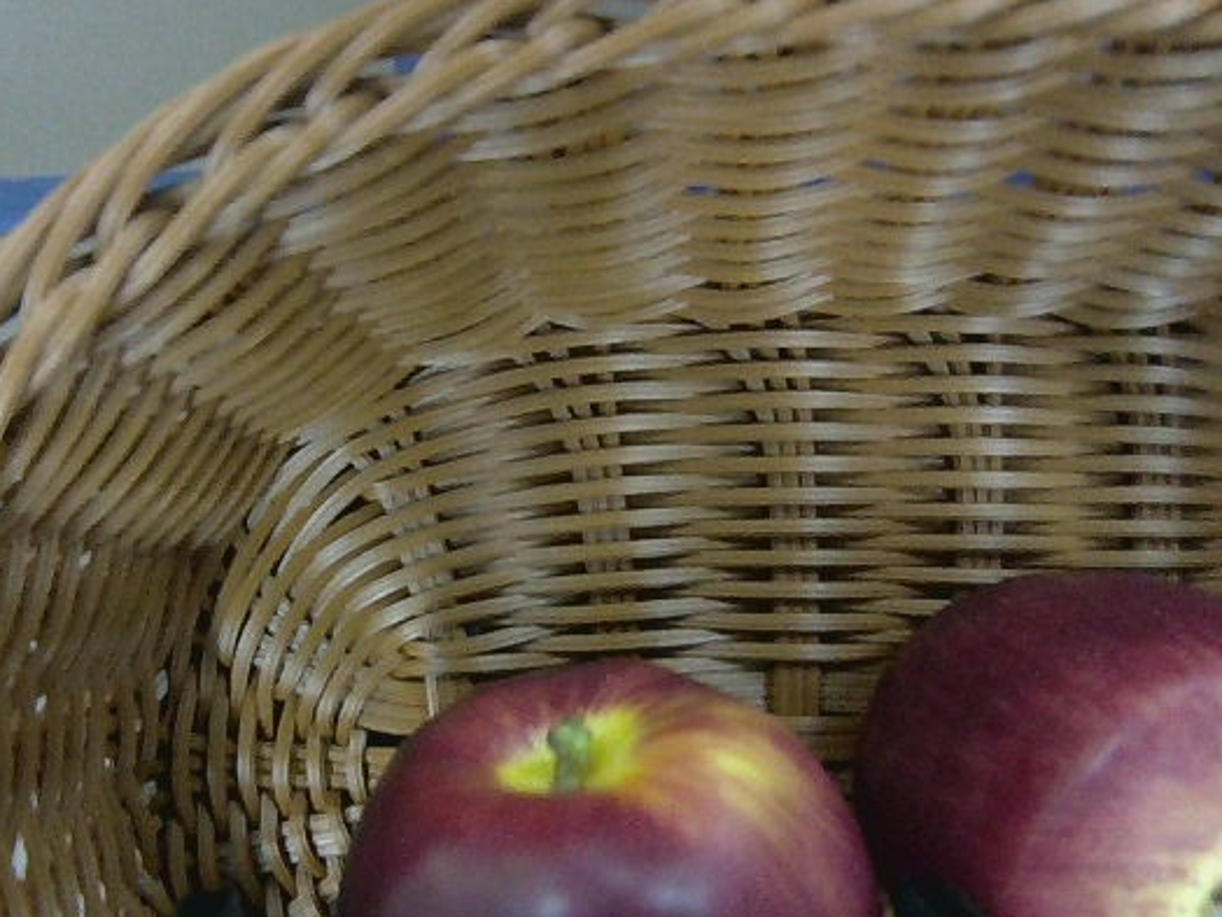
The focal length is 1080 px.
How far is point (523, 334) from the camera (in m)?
0.185
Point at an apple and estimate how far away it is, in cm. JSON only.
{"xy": [607, 880], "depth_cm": 12.6}
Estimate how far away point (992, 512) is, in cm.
19.4
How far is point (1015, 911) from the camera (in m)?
0.137
